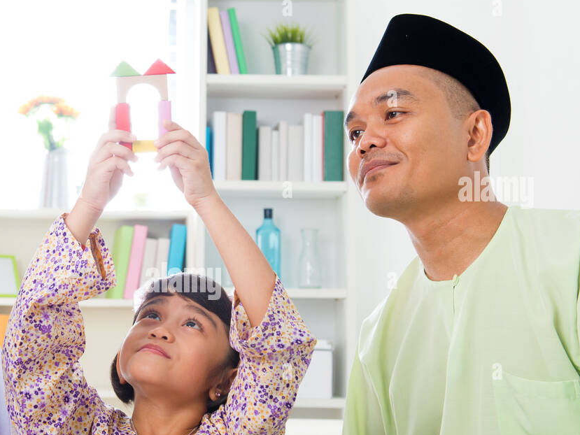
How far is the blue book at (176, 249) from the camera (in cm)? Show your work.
Edge pixels: (179, 223), (174, 274)
True size ≈ 22.4 cm
Apparent size = √((179 - 174)² + (274 - 223)²) = 51 px
Focal length ≈ 750 px
Depth = focal length · true size / apparent size = 750 · 22.4 / 51 = 329.4 cm
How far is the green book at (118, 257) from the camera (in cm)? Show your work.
Edge pixels: (125, 225), (113, 298)
True size ≈ 32.6 cm
Apparent size = √((125 - 113)² + (298 - 225)²) = 74 px
Depth = focal length · true size / apparent size = 750 · 32.6 / 74 = 330.4 cm
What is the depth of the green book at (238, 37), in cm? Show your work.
Edge pixels: (231, 8), (243, 73)
True size ≈ 29.3 cm
Apparent size = √((243 - 231)² + (73 - 8)²) = 66 px
Depth = focal length · true size / apparent size = 750 · 29.3 / 66 = 333.0 cm
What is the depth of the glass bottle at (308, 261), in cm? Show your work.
Edge pixels: (310, 228), (310, 288)
True size ≈ 26.9 cm
Apparent size = 288 - 228 = 60 px
Depth = focal length · true size / apparent size = 750 · 26.9 / 60 = 336.2 cm
